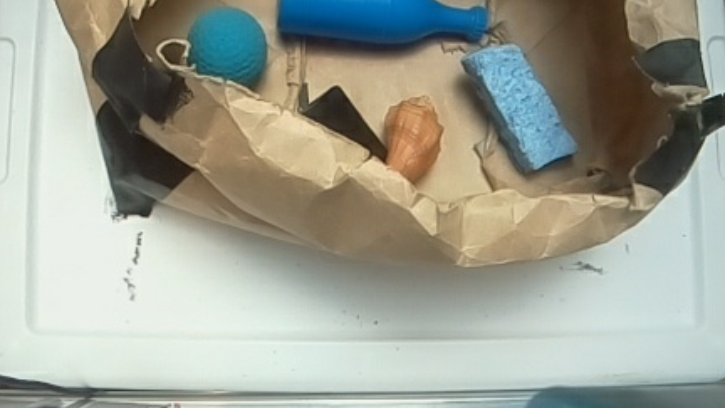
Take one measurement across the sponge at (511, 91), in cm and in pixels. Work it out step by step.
Actual size ≈ 6.6 cm
Opposite edges: (487, 47), (551, 163)
Size in pixels = sqrt((551 - 487)^2 + (163 - 47)^2) = 132 px
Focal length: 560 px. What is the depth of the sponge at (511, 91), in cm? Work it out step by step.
Distance = focal length * actual size / size in pixels = 560 * 6.6 / 132 = 28.0 cm
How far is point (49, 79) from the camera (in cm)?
29.5
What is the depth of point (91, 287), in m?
0.29
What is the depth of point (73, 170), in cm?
29.2
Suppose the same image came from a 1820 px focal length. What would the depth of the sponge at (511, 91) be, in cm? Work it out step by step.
Distance = focal length * actual size / size in pixels = 1820 * 6.6 / 132 = 91.0 cm
